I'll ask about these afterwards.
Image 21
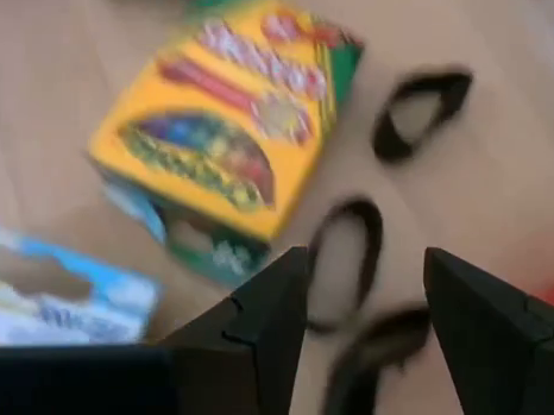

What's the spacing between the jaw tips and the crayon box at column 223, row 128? About 3 inches.
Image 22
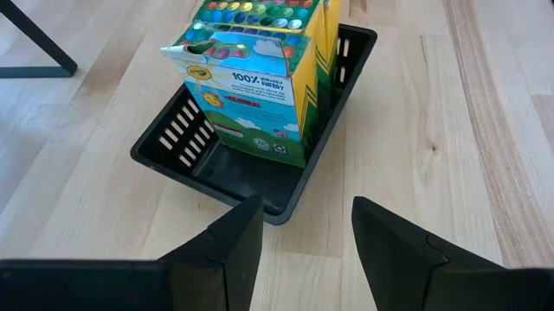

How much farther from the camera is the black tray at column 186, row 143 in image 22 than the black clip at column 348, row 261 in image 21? 2 inches.
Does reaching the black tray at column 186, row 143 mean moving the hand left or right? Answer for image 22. Left.
